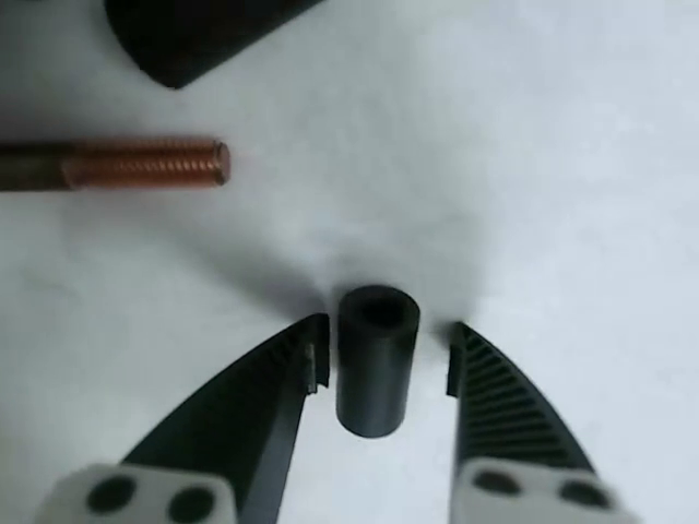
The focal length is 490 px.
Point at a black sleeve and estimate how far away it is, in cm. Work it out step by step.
Pixel: (378, 360)
Edges: (338, 359), (412, 364)
Size in the image = √((412 − 338)² + (364 − 359)²) = 74 px
Real size ≈ 1.8 cm
Depth = focal length × real size ÷ size in the image = 490 × 1.8 ÷ 74 = 11.9 cm
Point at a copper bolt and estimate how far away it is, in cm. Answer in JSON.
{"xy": [143, 165], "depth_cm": 9.4}
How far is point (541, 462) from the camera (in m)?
0.081
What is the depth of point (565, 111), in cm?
8.6
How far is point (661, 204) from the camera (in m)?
0.095
